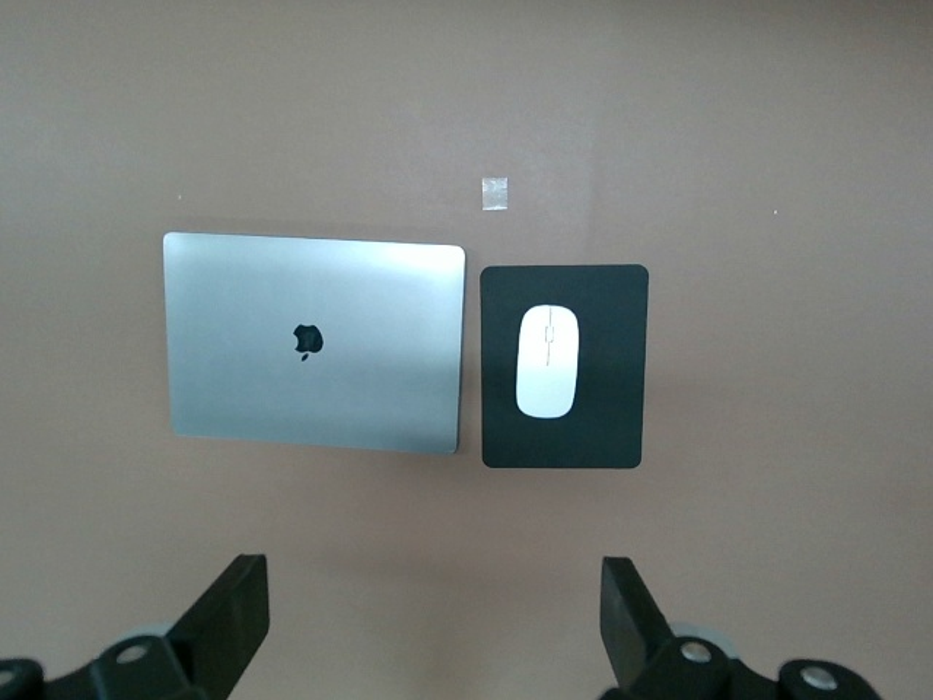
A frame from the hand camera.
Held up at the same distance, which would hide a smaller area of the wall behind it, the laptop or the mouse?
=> the mouse
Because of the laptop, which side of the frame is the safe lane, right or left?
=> right
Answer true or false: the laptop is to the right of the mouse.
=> false
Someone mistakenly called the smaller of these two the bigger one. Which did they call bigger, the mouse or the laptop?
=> the mouse
